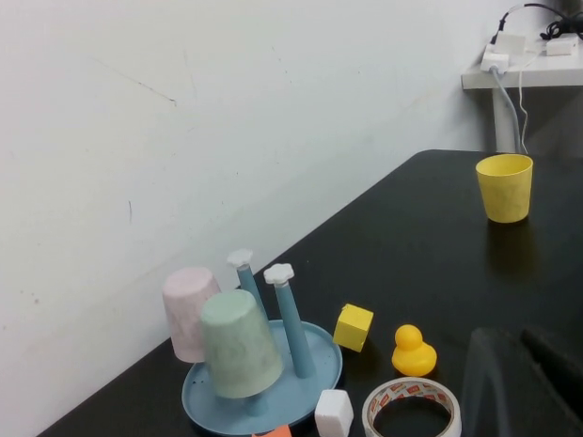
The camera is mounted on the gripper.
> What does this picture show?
A black table against a white wall holds a blue stand with upside-down cups, along with a few small blocks, a toy duck, a roll of tape and another cup.
> Which is the far one, the light-blue cup stand @ x=314, y=348 or the pale mint-green cup @ x=240, y=341?
Probably the light-blue cup stand.
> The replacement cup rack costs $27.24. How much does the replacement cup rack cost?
$27.24
> Pixel x=175, y=391 vs the yellow cup @ x=503, y=186, which is nearer the lens?
It's pixel x=175, y=391.
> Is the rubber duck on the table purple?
No, the duck is yellow.
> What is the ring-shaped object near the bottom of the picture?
It looks like a roll of tape.
